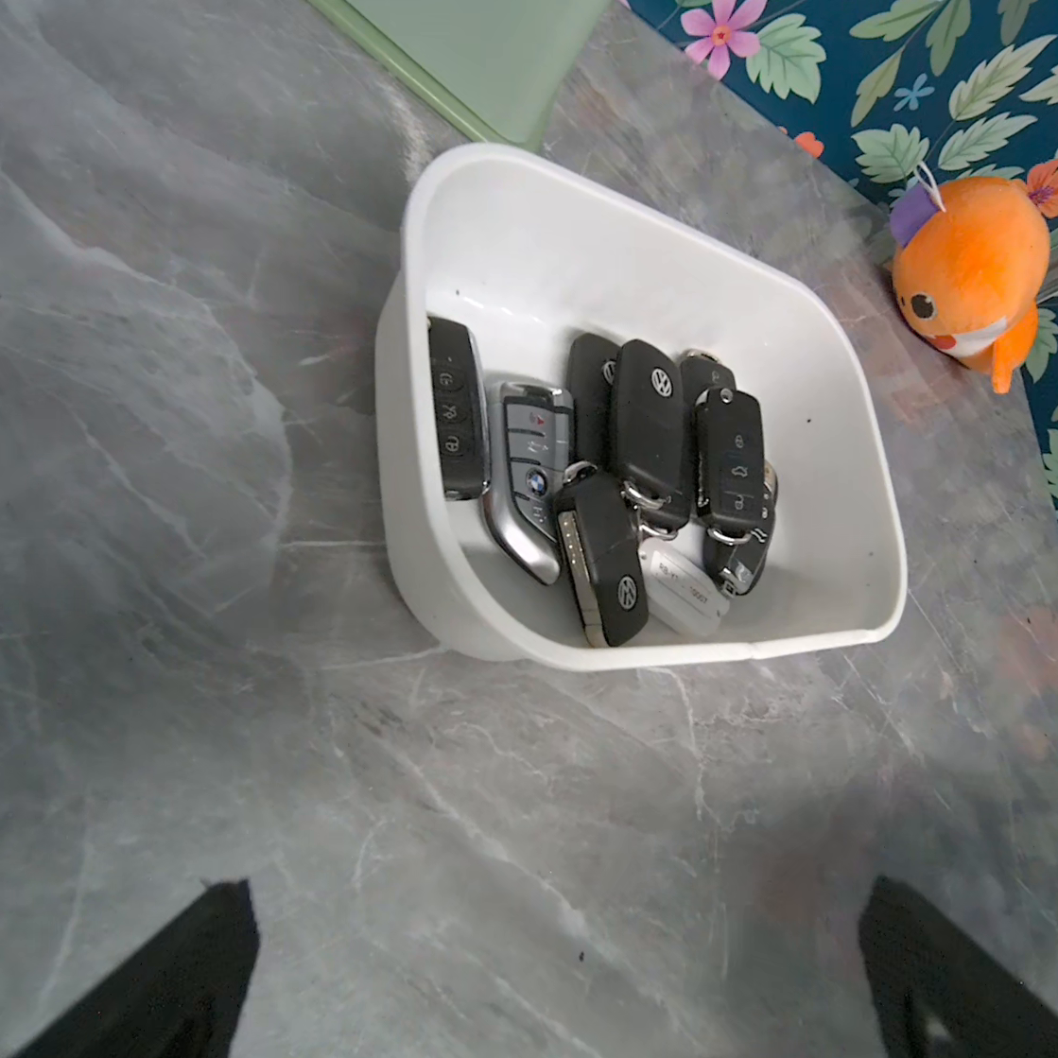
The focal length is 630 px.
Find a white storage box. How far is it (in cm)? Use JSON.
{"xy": [535, 256], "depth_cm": 25.0}
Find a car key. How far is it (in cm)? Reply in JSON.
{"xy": [529, 449], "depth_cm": 24.8}
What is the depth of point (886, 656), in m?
0.391
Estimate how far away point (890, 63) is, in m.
0.476
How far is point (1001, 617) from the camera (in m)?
0.502
